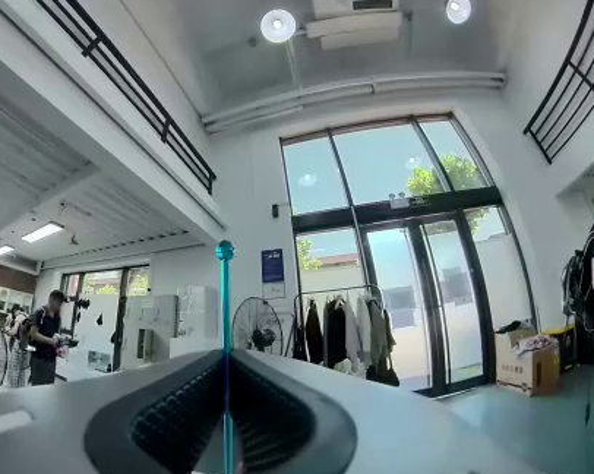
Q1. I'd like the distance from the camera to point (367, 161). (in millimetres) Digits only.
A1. 3620

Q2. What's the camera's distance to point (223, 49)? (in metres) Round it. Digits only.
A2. 3.04

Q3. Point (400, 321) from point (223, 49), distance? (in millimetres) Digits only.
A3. 5043

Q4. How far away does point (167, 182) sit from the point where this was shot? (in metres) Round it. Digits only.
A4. 1.90

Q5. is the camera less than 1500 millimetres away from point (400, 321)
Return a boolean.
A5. False

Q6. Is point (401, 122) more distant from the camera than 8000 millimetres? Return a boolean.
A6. False

